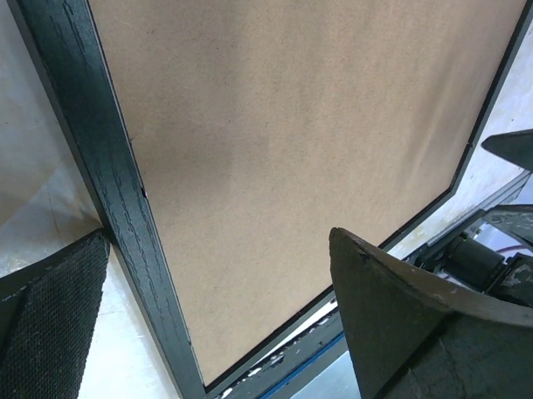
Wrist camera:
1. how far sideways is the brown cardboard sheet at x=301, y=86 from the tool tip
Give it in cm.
3.8 cm to the right.
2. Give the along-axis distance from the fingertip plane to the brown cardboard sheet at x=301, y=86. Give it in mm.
67 mm.
